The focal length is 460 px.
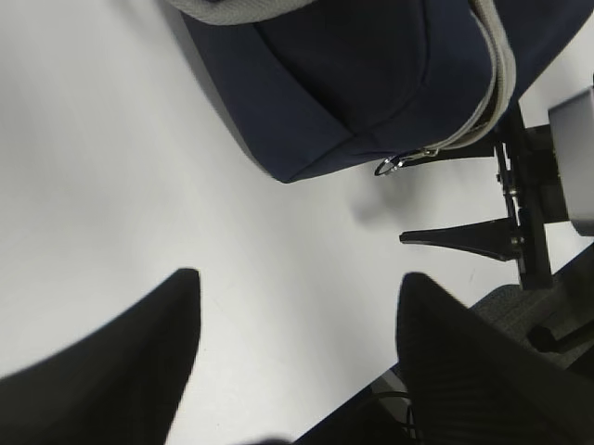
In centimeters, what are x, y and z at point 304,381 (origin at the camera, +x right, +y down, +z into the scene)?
(0.6, 12.7, 33.4)

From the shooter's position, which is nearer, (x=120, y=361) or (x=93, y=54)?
(x=120, y=361)

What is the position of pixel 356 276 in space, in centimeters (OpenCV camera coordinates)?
(4.6, 5.4, 35.3)

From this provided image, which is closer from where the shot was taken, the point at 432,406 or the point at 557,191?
the point at 432,406

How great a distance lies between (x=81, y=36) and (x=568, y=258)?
1.443ft

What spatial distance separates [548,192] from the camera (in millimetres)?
262

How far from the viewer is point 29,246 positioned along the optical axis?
28.3 centimetres

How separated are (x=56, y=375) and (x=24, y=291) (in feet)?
0.816

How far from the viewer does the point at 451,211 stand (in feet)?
1.266

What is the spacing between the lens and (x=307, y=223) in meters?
0.343

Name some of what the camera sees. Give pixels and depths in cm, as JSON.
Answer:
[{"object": "bag", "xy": [343, 83], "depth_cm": 21.8}]

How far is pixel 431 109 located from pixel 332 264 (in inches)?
6.71

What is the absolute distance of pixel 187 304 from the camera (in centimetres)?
10.6

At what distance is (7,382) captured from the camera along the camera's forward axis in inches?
2.61

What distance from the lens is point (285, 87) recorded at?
0.812ft

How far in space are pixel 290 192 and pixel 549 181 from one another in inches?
6.63

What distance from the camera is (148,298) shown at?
9.9 centimetres

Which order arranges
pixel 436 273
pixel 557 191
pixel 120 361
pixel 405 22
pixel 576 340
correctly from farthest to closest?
pixel 576 340 → pixel 436 273 → pixel 557 191 → pixel 405 22 → pixel 120 361
